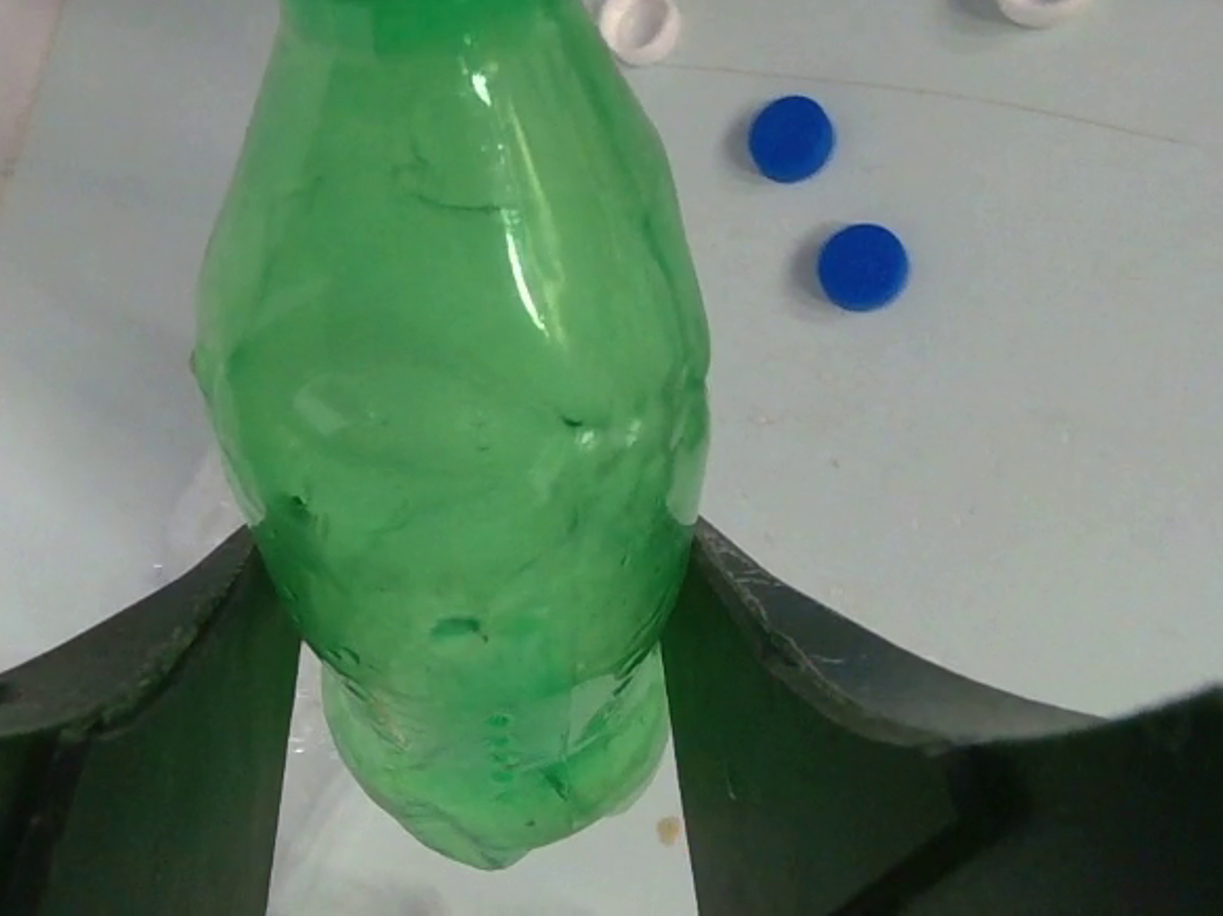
If this photo were flipped left to right, would the green bottle at <450, 349> appear to the left or right of the blue cap at <791, 127>?
Answer: right
If columns are counted from the image's left edge, is the blue cap at <791, 127>'s column number minus the green bottle at <450, 349>'s negative or positive?
Answer: positive
Would an on-camera flash light the blue cap at <791, 127> less strongly than the green bottle at <450, 349>?
Answer: yes
Would it be a mistake to say the green bottle at <450, 349> is farther from the camera than the blue cap at <791, 127>?
Answer: yes
